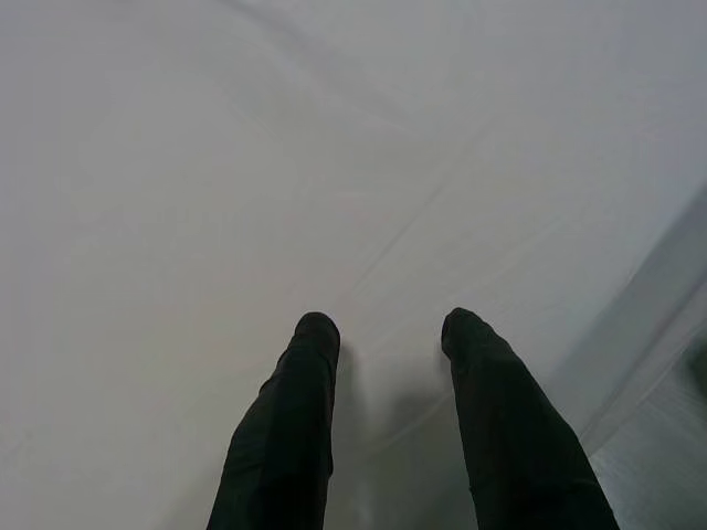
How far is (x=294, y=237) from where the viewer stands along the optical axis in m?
0.175

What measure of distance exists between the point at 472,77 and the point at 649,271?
10.2 centimetres

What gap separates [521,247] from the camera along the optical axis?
154 mm

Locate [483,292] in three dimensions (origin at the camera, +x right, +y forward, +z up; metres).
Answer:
(0.042, 0.150, -0.009)

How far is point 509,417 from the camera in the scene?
2.68 inches

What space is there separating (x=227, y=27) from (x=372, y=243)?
177 millimetres

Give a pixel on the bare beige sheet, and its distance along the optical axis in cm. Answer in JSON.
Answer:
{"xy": [330, 166], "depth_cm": 18.9}

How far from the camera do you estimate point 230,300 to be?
16.7cm

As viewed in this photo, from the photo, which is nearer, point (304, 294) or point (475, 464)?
point (475, 464)

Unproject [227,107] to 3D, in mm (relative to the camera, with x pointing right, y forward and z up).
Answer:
(-65, 226, 78)

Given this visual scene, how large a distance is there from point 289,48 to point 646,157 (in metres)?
0.174

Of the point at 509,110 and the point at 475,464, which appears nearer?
the point at 475,464

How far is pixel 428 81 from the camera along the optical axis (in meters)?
0.196

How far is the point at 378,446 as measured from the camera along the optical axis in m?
0.135

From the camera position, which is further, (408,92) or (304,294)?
(408,92)

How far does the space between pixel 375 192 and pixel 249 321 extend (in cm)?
6.8

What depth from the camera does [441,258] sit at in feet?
0.521

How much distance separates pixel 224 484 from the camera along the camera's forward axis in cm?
6.1
